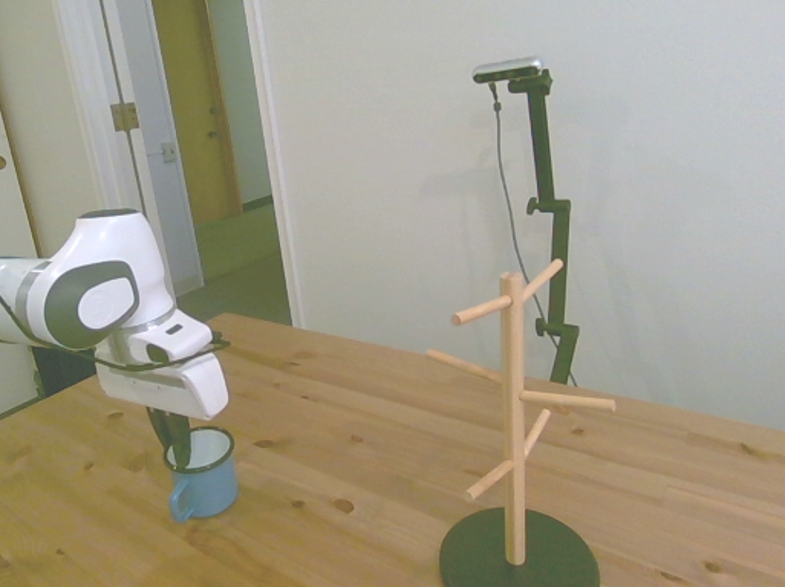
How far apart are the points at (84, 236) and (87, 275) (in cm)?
5.7
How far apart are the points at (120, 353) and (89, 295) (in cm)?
12.2
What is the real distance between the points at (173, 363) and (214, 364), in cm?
5.3
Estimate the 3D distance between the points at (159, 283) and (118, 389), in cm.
17.6
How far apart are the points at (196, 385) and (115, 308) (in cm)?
12.9
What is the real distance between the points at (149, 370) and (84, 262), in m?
0.176
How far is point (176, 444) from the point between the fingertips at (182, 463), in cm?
4.6
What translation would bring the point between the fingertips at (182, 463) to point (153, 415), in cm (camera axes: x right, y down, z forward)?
-3.2, -7.1, -2.4
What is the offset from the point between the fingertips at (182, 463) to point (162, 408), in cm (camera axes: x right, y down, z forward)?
-1.6, -8.3, -4.0
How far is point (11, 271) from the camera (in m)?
0.642
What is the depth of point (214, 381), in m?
0.699
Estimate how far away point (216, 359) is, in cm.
70.8
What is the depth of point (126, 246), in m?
0.664
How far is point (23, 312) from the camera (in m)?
0.602
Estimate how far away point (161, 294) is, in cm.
70.7
